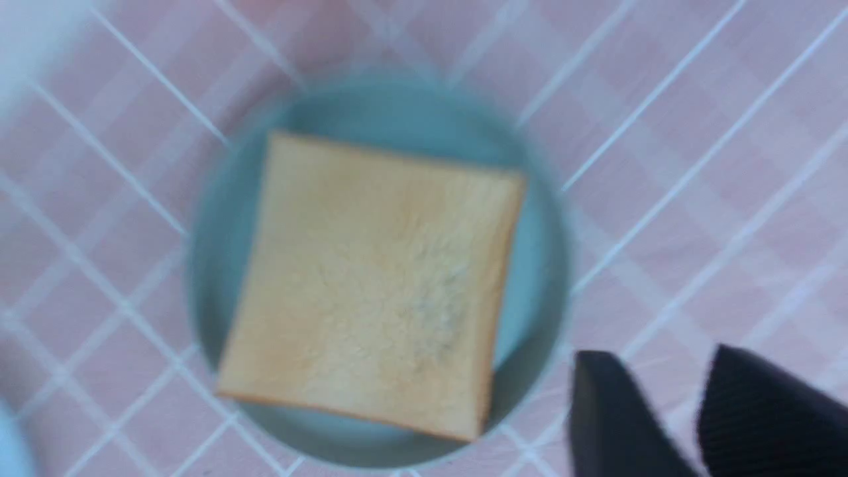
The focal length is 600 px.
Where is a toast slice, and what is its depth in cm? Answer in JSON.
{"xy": [360, 342], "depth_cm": 29.1}
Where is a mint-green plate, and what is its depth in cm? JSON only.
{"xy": [405, 114], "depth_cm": 33.4}
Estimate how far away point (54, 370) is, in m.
0.343
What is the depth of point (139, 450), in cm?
33.5
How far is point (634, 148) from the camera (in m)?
0.350
